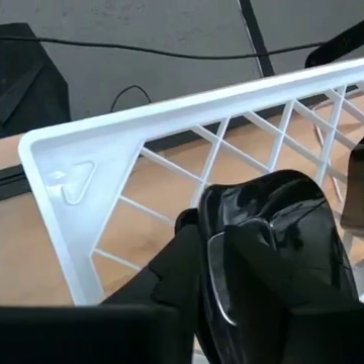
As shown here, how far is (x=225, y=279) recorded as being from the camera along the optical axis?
0.350 ft

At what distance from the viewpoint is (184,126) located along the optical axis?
16.1cm

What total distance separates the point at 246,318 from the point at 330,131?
0.16 metres

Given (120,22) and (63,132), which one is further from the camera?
(120,22)

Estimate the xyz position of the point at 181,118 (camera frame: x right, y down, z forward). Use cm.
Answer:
(0.0, -3.1, 16.0)

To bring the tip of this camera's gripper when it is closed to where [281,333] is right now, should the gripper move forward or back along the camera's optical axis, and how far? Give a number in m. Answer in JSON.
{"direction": "back", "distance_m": 0.049}

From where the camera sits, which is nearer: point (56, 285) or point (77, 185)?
point (77, 185)

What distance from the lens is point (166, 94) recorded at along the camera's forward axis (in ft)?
4.19

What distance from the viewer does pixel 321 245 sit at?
0.14 m

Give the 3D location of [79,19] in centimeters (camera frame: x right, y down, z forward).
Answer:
(-36.9, -58.4, 117.8)

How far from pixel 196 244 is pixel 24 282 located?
21.0cm

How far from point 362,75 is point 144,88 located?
3.587 feet

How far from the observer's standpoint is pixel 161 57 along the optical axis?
1296mm

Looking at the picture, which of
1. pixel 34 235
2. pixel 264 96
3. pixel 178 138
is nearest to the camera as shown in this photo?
pixel 264 96

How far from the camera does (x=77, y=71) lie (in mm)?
1144

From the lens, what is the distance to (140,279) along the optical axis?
6.8 cm

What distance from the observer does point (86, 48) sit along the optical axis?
3.847 feet

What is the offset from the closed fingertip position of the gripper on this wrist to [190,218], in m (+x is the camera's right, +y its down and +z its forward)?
(-0.007, -0.006, 0.021)

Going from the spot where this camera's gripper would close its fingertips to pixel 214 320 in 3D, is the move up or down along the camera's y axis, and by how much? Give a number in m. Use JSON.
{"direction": "down", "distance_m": 0.024}

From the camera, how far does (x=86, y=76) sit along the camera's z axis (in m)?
1.16

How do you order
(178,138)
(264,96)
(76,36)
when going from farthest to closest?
(76,36), (178,138), (264,96)

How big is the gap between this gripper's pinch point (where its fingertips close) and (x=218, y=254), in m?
0.006

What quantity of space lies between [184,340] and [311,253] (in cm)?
9.2

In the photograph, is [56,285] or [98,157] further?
[56,285]

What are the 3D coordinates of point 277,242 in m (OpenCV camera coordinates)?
(0.039, 0.025, 0.133)

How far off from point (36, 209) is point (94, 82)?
100.1 centimetres

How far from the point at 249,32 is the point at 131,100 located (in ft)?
2.25
